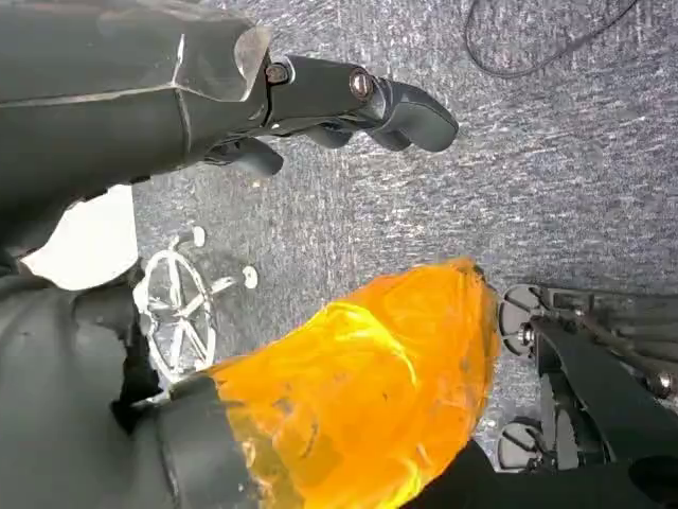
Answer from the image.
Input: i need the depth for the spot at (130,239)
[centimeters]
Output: 127.2cm, roughly.
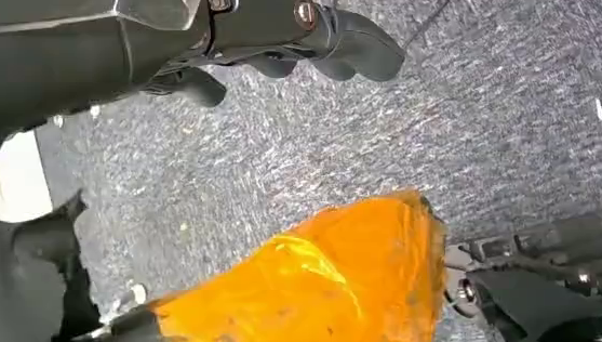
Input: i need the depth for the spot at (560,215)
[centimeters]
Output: 51.9cm, roughly.
